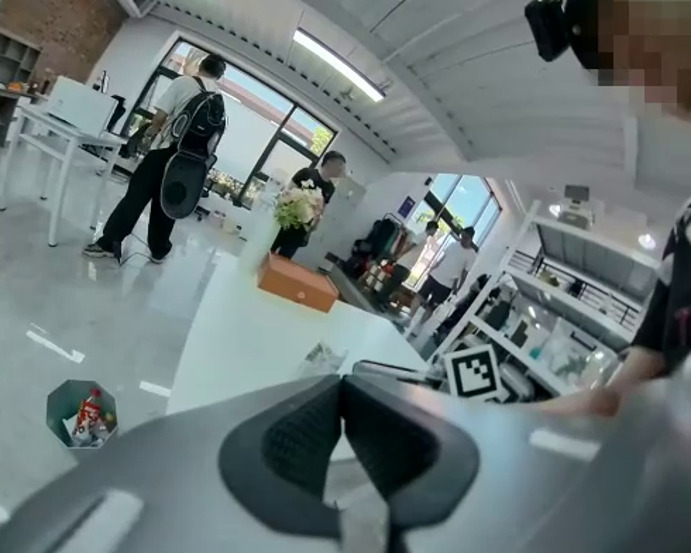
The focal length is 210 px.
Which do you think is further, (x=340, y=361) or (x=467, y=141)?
(x=467, y=141)

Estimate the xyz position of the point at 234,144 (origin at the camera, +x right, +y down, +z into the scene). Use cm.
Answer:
(-193.1, -232.1, 308.2)

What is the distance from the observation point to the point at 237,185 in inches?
132.88

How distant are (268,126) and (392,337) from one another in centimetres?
404.8

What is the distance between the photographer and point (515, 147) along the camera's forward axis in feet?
5.869

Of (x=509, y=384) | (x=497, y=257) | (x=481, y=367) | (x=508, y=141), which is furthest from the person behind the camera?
(x=497, y=257)

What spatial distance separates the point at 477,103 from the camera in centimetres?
159.5

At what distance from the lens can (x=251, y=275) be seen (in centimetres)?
59.3

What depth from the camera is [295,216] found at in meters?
0.538

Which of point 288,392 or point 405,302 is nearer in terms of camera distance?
point 288,392

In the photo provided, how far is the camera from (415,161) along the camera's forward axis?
336.3 cm

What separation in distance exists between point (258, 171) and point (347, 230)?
2.057 metres

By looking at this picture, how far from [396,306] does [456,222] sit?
351.6 centimetres

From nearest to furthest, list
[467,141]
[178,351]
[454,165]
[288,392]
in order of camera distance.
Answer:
1. [288,392]
2. [178,351]
3. [467,141]
4. [454,165]

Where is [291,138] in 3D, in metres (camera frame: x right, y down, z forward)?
(-0.978, -2.525, 3.393)

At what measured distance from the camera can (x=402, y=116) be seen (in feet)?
8.522

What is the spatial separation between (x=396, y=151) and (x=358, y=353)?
4289 mm

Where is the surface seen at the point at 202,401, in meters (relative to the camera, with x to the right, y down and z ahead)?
(-0.176, 0.158, 0.212)

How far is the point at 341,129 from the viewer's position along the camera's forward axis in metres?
3.434

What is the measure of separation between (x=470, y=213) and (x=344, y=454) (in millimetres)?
6921

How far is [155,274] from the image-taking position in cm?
129.6

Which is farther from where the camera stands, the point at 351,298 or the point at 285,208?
the point at 351,298

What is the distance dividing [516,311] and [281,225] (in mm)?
1620
